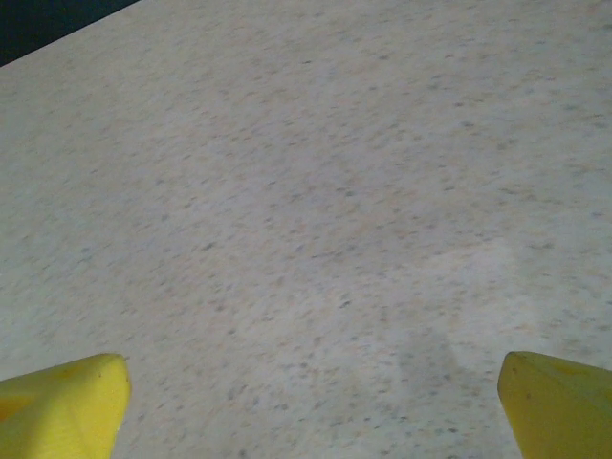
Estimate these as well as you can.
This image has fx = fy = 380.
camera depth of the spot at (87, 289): 10.8 inches
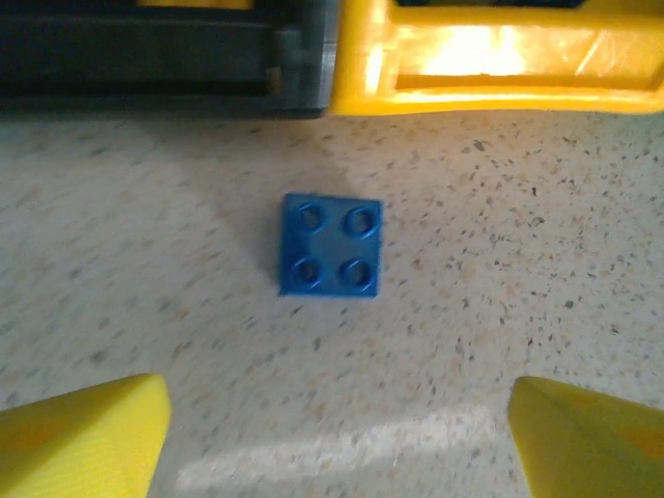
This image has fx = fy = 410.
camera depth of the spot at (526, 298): 6.3 inches
